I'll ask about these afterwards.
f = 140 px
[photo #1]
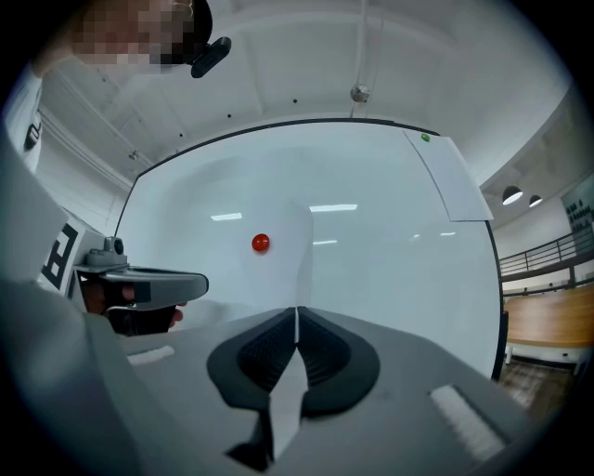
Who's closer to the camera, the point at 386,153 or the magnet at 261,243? magnet at 261,243
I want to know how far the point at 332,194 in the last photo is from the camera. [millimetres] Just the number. 238
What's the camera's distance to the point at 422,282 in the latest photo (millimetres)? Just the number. 176
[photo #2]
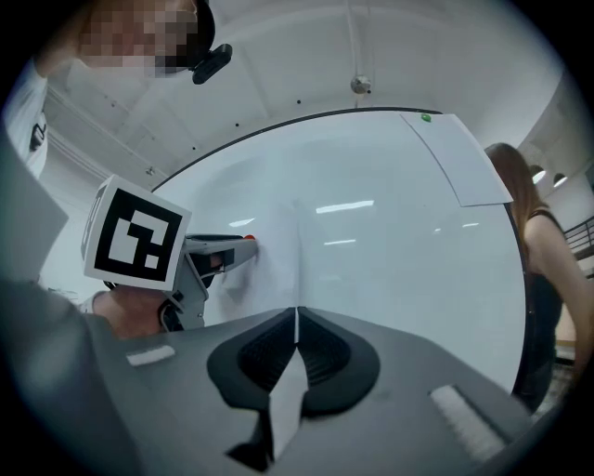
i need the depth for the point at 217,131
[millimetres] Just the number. 1787
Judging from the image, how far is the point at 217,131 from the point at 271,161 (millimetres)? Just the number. 2502
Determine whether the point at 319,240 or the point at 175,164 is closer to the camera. point at 319,240
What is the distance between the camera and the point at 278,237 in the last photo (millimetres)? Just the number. 220
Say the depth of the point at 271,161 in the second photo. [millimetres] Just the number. 283
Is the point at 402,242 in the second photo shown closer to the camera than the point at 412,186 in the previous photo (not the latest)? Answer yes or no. yes
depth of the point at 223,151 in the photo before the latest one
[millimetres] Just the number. 313
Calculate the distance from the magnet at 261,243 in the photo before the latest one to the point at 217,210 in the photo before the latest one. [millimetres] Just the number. 126
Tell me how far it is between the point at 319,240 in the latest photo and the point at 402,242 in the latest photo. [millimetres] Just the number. 119
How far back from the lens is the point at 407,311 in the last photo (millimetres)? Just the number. 141
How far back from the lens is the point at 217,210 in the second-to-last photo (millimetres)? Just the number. 252
